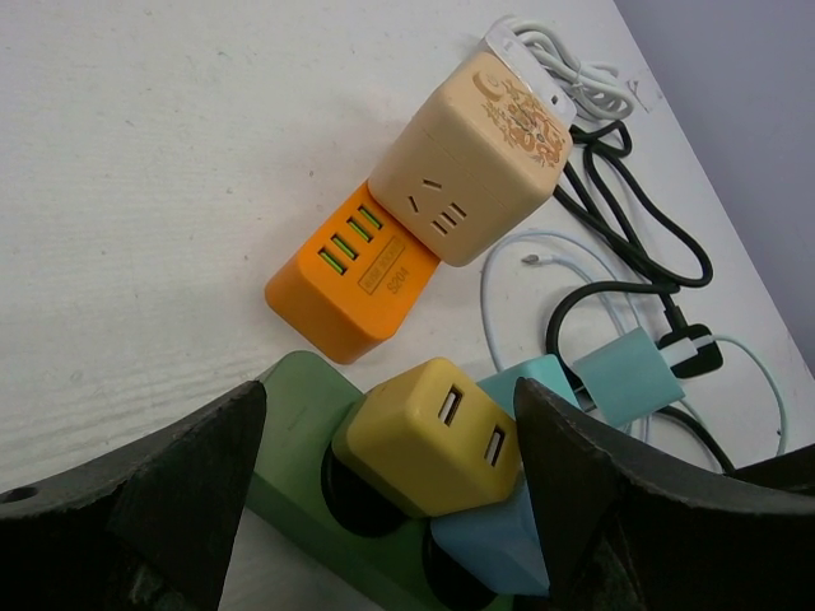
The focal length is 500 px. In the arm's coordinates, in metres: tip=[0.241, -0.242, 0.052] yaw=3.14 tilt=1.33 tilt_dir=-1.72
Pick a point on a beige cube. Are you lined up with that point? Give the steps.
Beige cube: pixel (471, 159)
Where the gripper would land if lowered vertically: (388, 391)
Error right in the image ≈ 0.020 m
Error up in the image ≈ 0.083 m
Image right, in the arm's axes = (cos(yaw), sin(yaw)) = (cos(3.14), sin(3.14)) = (-1.000, 0.002)
Image up, in the arm's axes = (-sin(yaw), cos(yaw)) = (-0.002, -1.000)
Move = error right * image right + error up * image up = 0.020 * (-1.000, 0.002) + 0.083 * (-0.002, -1.000) = (-0.020, -0.083) m
Target = tip + move = (0.241, -0.242) + (-0.020, -0.083) = (0.221, -0.325) m
Distance to move = sqrt((-0.020)^2 + (-0.083)^2) = 0.085 m
Lined up (within 0.02 m)? 0.085 >= 0.02, so no
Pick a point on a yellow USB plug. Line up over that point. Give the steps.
Yellow USB plug: pixel (427, 433)
Where the gripper would land if lowered vertically: (388, 391)
Error right in the image ≈ -0.001 m
Error up in the image ≈ -0.016 m
Image right, in the arm's axes = (cos(yaw), sin(yaw)) = (cos(3.14), sin(3.14)) = (-1.000, 0.002)
Image up, in the arm's axes = (-sin(yaw), cos(yaw)) = (-0.002, -1.000)
Move = error right * image right + error up * image up = -0.001 * (-1.000, 0.002) + (-0.016) * (-0.002, -1.000) = (0.001, 0.016) m
Target = tip + move = (0.241, -0.242) + (0.001, 0.016) = (0.242, -0.226) m
Distance to move = sqrt(0.001^2 + 0.016^2) = 0.016 m
Lined up already (within 0.02 m)? 0.016 < 0.02, so yes
